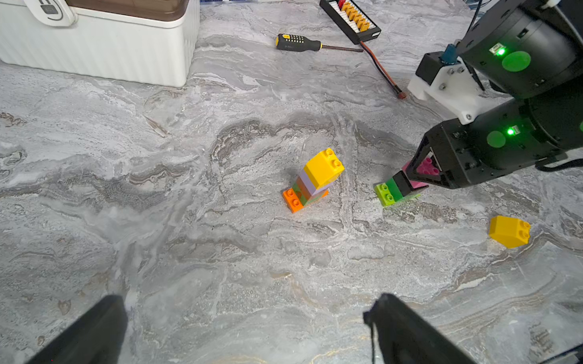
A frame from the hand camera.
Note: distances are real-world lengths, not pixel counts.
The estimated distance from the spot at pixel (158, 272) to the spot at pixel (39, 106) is thirty-two centimetres.
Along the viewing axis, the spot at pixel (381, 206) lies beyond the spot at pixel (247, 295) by ten centimetres.
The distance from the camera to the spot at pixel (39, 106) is thirty-six centimetres.
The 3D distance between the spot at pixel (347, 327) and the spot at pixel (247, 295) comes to thirteen centimetres.
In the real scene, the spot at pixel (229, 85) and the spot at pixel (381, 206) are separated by thirty-two centimetres, point to point.
